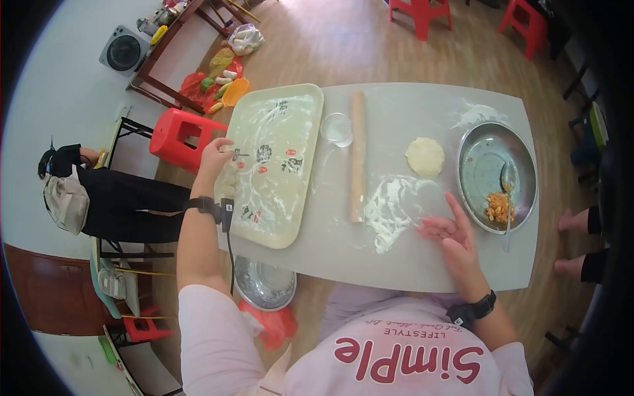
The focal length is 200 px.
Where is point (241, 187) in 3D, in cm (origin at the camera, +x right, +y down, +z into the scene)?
(-16.8, -1.2, 50.9)

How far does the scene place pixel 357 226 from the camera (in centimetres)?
38.3

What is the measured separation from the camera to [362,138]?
0.375 meters

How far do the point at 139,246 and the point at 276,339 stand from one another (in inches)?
61.01

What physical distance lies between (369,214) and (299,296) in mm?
703

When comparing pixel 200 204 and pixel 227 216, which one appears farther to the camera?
pixel 227 216

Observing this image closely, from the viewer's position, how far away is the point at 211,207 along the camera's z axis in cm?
37.3

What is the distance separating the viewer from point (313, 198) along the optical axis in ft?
1.384

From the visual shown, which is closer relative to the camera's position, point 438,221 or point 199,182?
point 438,221

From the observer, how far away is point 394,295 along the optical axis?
1.318 ft

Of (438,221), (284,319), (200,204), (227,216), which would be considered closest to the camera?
(438,221)

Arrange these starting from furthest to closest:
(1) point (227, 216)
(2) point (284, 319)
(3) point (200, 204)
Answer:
(2) point (284, 319)
(1) point (227, 216)
(3) point (200, 204)

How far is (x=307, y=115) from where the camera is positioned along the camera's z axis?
1.495 ft

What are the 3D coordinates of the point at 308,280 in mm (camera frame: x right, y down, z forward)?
(10, 414, 882)

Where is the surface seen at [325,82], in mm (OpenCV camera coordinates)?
(114, -634, 1053)

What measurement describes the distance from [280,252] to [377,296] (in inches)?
9.56

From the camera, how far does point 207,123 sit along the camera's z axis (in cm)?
103.2

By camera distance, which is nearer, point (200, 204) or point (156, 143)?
point (200, 204)

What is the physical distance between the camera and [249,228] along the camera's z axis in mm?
479

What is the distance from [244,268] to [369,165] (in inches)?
34.21

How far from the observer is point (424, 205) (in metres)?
0.329

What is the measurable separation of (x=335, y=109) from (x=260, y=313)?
93.8cm

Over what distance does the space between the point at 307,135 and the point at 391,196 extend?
8.89 inches
